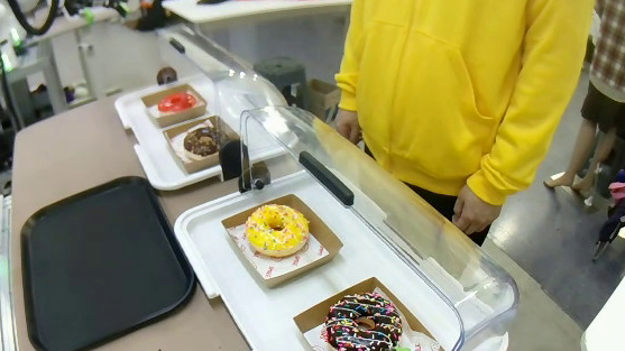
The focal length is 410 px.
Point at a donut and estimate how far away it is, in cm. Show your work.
Pixel: (362, 324)
Edge pixels: (325, 326), (401, 326)
Span in pixels = 401 - 325 = 76 px
Actual span ~ 9.0 cm
Depth = focal length * actual span / span in pixels = 410 * 9.0 / 76 = 48.6 cm
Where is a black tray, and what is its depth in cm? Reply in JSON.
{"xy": [106, 267], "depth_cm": 57.8}
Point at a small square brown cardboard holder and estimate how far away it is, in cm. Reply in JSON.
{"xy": [150, 100], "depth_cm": 95.4}
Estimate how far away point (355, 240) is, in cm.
61.9
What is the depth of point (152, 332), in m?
0.499
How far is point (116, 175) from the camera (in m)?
0.751
